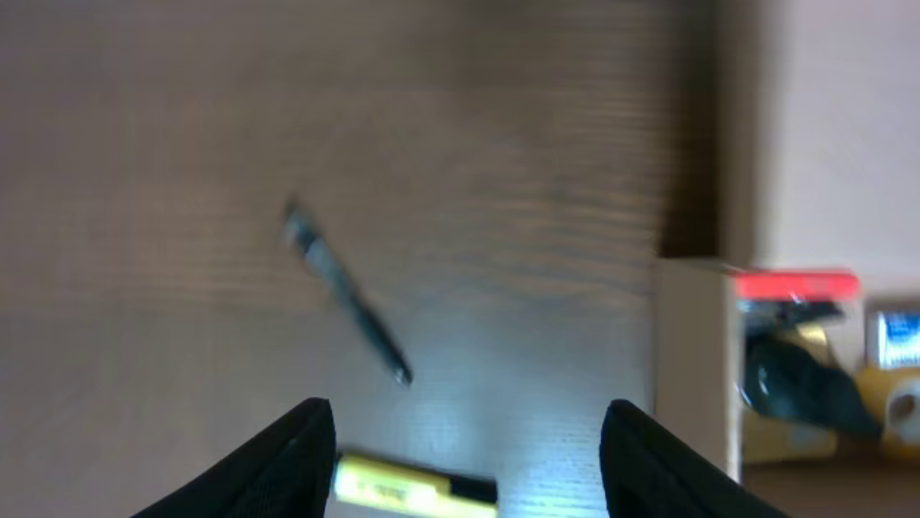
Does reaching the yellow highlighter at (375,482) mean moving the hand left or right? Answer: From what I can see, left.
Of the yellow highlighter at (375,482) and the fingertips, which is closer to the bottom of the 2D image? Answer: The yellow highlighter at (375,482) is closer to the bottom edge than the fingertips.
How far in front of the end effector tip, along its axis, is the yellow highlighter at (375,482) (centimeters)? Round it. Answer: 14 centimeters in the pointing direction.
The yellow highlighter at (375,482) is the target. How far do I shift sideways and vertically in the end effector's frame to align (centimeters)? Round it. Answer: It's 6 centimeters left and 20 centimeters down in the gripper's frame.
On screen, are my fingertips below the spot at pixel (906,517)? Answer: No.
